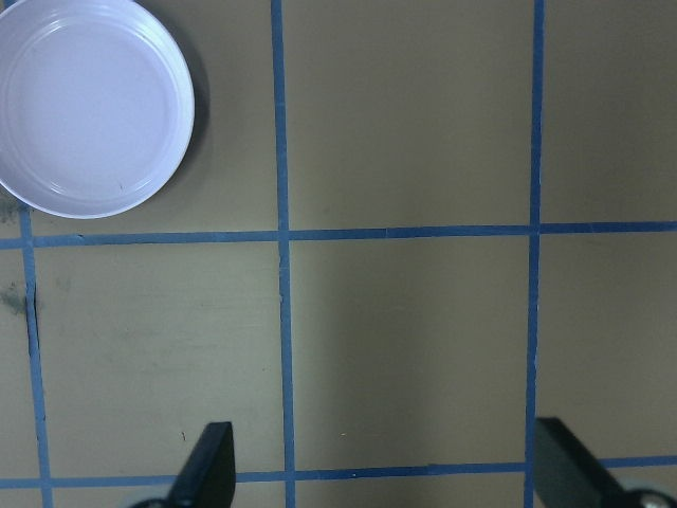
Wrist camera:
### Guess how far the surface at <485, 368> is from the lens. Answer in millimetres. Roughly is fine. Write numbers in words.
four hundred eighty-four millimetres

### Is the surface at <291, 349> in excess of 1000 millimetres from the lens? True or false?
false

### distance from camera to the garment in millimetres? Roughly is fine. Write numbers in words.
no garment visible

